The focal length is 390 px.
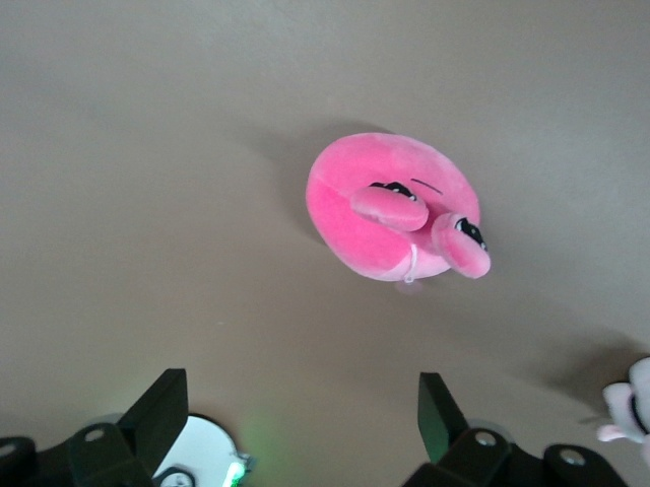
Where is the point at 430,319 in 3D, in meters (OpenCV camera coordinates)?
(0.142, 0.099, 0.546)

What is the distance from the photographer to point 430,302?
53.8cm

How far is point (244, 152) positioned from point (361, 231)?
0.199 m

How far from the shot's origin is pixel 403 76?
0.441m

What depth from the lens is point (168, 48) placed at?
0.443 m

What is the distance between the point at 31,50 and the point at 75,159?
0.414 feet

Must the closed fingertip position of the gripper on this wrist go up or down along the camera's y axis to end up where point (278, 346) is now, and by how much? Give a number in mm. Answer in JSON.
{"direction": "down", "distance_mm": 82}

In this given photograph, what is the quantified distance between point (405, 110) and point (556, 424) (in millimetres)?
523

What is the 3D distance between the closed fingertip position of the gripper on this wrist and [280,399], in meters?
0.480

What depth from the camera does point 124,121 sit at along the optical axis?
0.474 meters

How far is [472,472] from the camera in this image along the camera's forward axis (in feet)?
0.299

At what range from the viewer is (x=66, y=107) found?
1.547 feet

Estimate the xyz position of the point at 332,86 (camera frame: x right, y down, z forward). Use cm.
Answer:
(0.6, -18.4, 44.9)

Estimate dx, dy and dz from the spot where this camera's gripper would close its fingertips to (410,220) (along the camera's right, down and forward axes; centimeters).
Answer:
(7.4, -8.3, 13.7)

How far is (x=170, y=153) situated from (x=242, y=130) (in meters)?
0.096

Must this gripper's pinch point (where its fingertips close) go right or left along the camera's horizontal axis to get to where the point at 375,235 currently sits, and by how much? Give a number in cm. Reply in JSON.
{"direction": "right", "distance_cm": 5.4}

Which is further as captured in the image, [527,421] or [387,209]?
[527,421]

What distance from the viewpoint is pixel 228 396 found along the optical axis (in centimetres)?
61.2

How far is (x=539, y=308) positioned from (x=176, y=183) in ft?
1.672

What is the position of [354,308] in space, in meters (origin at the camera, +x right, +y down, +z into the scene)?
(0.038, 0.085, 0.546)

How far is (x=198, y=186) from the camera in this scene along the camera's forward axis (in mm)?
497

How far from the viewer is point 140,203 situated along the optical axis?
1.672ft

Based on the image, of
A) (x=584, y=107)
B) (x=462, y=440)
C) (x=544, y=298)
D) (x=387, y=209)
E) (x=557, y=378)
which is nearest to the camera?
(x=462, y=440)

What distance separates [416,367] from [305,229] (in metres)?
0.263

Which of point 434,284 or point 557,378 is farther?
point 557,378

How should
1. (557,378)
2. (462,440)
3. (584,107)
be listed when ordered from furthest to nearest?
(557,378) > (584,107) > (462,440)

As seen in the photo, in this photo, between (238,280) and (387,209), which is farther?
(238,280)
